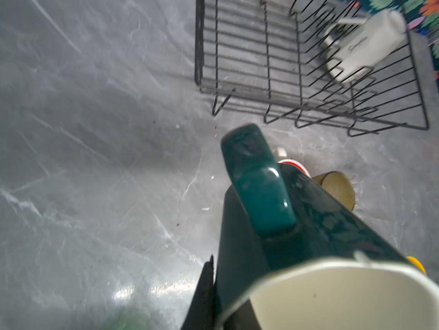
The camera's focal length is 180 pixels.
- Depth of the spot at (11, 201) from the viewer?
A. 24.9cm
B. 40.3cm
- A. 24.9cm
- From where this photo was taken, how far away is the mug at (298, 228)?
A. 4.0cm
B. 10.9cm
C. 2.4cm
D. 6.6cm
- D. 6.6cm
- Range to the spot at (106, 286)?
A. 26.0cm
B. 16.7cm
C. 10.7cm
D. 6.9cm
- A. 26.0cm
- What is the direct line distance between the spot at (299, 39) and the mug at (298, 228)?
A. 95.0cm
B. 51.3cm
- B. 51.3cm
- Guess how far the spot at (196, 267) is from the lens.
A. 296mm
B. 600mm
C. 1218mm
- A. 296mm
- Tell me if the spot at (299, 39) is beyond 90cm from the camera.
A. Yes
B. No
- B. No
